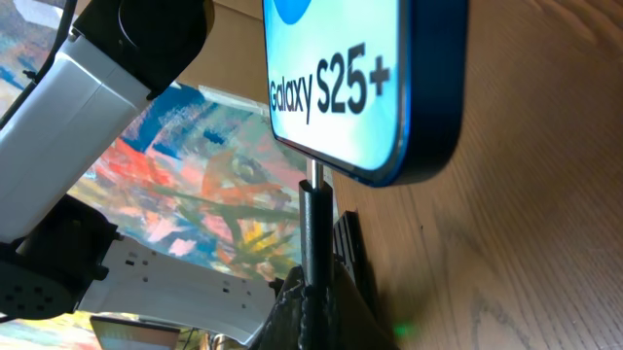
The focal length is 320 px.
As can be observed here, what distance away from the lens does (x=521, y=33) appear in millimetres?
334

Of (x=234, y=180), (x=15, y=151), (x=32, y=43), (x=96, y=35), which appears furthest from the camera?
(x=234, y=180)

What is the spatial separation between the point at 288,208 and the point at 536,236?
0.927m

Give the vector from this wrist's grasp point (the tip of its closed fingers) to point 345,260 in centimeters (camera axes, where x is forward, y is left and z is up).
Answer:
(43.4, -6.1, -11.0)

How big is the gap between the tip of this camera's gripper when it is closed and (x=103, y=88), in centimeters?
18.4

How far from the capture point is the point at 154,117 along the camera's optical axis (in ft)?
2.836

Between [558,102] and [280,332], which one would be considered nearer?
[280,332]

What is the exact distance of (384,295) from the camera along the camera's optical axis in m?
0.452

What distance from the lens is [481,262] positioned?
1.042 ft

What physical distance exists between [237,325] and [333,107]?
37.1cm

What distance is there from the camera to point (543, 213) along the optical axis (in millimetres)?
272

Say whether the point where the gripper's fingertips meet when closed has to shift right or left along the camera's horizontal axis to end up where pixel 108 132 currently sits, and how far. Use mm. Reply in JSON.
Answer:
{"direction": "left", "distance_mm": 136}

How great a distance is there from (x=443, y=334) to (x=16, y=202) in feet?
1.331

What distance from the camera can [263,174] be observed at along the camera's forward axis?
40.68 inches

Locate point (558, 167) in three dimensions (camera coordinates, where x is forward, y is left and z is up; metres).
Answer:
(0.269, -0.214, 0.005)

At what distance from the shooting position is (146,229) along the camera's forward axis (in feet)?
3.938

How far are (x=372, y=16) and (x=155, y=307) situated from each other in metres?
0.367

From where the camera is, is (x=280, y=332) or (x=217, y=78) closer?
(x=280, y=332)

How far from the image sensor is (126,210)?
3.663 feet

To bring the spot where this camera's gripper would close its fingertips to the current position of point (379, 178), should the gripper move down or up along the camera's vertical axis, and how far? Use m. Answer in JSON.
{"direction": "up", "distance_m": 0.034}

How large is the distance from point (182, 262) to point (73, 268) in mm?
109

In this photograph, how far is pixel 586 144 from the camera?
0.253 metres

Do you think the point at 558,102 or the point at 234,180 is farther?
the point at 234,180

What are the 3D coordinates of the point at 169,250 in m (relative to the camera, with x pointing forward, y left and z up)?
(1.298, 0.572, -0.317)

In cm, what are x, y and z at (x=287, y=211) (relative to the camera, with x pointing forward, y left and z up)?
(116.9, 7.7, -14.0)

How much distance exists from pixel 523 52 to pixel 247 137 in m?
0.725

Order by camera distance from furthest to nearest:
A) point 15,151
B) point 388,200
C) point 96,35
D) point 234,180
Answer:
point 234,180, point 388,200, point 15,151, point 96,35
